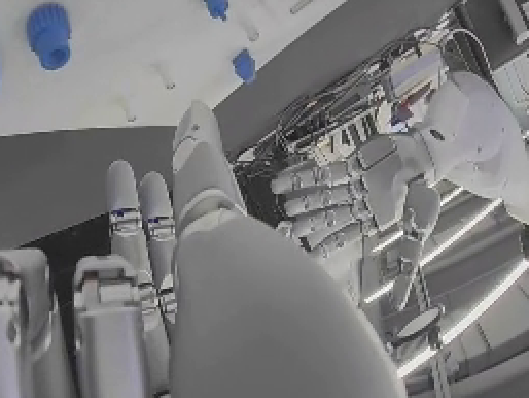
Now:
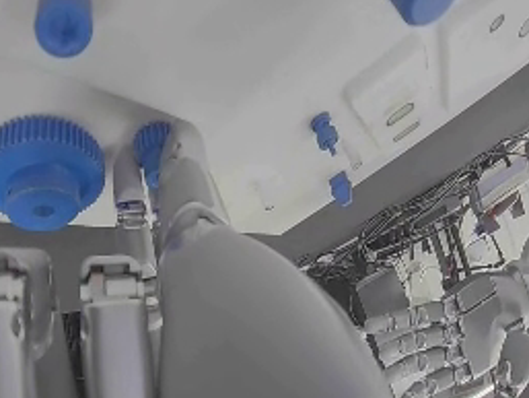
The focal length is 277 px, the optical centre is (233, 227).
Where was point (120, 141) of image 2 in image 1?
[13, 27]
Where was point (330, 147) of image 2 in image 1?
[221, 14]
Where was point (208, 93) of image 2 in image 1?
out of view
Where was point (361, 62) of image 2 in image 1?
out of view
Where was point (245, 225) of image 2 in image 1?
[154, 116]
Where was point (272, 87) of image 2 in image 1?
out of view
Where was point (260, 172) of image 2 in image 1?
[157, 50]
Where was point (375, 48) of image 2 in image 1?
out of view
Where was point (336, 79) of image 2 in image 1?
out of view
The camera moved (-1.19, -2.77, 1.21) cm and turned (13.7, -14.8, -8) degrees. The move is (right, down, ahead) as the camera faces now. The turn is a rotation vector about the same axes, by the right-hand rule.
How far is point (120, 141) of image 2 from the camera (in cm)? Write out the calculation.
Match in image 1: (13, 27)
Lens distortion: too large to triangulate
Depth ≈ 12.1 cm
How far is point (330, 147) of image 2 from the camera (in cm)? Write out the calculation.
Match in image 1: (221, 14)
Lens distortion: too large to triangulate
Depth ≈ 16.2 cm
